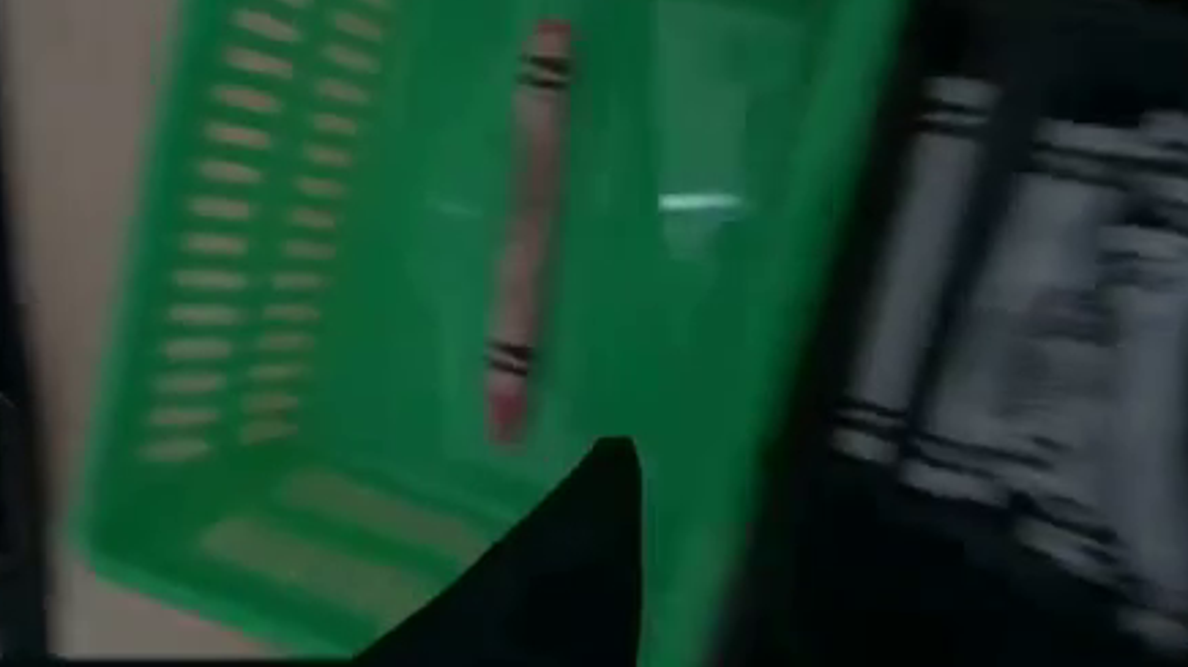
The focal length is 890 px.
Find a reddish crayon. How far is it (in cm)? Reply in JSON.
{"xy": [528, 233], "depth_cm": 19.0}
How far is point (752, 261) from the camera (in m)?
0.183
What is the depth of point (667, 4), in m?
0.184
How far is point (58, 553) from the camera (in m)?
0.223
